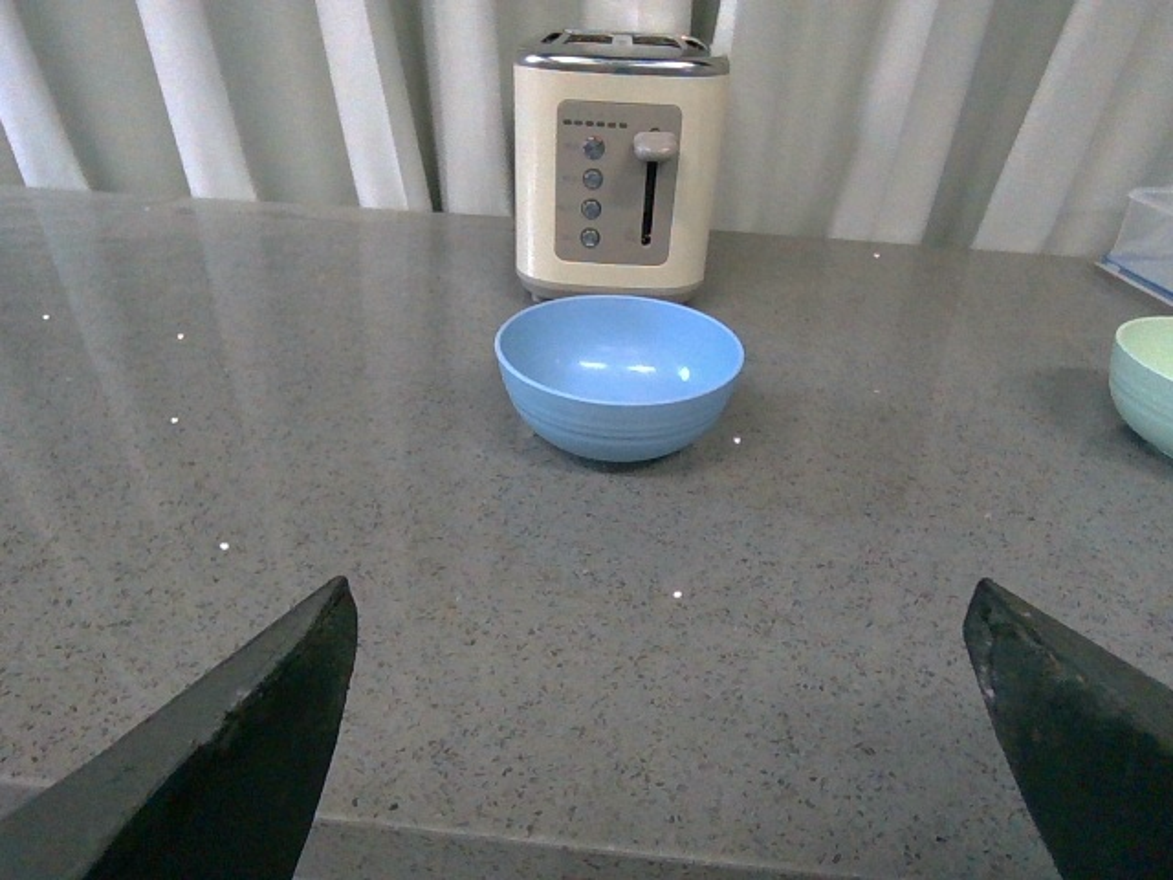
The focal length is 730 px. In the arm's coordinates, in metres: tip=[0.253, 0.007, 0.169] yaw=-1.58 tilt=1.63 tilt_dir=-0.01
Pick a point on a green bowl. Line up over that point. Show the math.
Green bowl: pixel (1150, 380)
Going straight down, the gripper lands: below the picture
Gap right in the picture: about 0.305 m
Gap up in the picture: about 0.294 m
Picture right, in the arm's axes = (cos(yaw), sin(yaw)) = (cos(-1.58), sin(-1.58)) = (-0.009, -1.000)
Picture up, in the arm's axes = (-sin(yaw), cos(yaw)) = (1.000, -0.009)
Move = gap right * picture right + gap up * picture up = 0.305 * (-0.009, -1.000) + 0.294 * (1.000, -0.009) = (0.291, -0.308) m
Target = tip + move = (0.253, 0.007) + (0.291, -0.308) = (0.544, -0.301) m
Length of the move = sqrt(0.291^2 + (-0.308)^2) = 0.424 m
Lined up already (within 0.02 m)? 0.424 >= 0.02, so no
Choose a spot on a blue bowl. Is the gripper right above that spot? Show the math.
Blue bowl: pixel (622, 376)
Going straight down, the gripper lands: below the picture
Gap right in the picture: about 0.018 m
Gap up in the picture: about 0.358 m
Picture right, in the arm's axes = (cos(yaw), sin(yaw)) = (cos(-1.58), sin(-1.58)) = (-0.009, -1.000)
Picture up, in the arm's axes = (-sin(yaw), cos(yaw)) = (1.000, -0.009)
Move = gap right * picture right + gap up * picture up = 0.018 * (-0.009, -1.000) + 0.358 * (1.000, -0.009) = (0.358, -0.021) m
Target = tip + move = (0.253, 0.007) + (0.358, -0.021) = (0.611, -0.014) m
Length of the move = sqrt(0.358^2 + (-0.021)^2) = 0.359 m
Lined up (within 0.02 m)? 0.359 >= 0.02, so no
